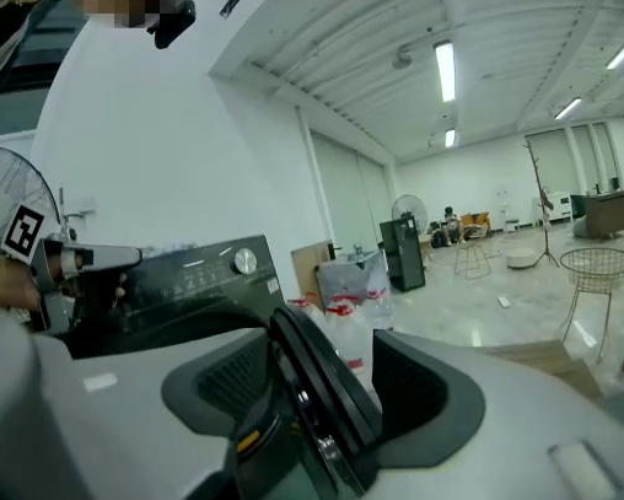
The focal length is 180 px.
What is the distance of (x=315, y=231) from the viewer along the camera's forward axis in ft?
6.320

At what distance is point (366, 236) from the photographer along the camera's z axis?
3249 mm

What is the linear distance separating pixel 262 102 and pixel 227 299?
1985mm

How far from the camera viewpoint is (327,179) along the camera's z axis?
252.6 centimetres

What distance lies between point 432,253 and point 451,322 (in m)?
2.954

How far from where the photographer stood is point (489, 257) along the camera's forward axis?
8.093 ft

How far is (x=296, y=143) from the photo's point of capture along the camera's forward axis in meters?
1.879

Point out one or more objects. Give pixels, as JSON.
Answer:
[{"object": "door", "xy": [311, 396]}]

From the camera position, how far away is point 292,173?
1777mm

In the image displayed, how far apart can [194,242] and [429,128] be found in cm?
469.3

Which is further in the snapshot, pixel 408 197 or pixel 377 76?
pixel 408 197

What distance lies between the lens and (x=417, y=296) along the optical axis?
6.992 feet

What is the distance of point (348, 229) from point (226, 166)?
1.968 metres

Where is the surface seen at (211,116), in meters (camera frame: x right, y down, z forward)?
(-0.785, -1.027, 1.142)

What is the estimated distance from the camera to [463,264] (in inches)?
102.52

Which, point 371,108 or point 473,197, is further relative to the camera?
point 473,197

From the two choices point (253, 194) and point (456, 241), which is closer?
point (253, 194)

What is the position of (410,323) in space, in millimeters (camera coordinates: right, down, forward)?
(958, 728, 1618)
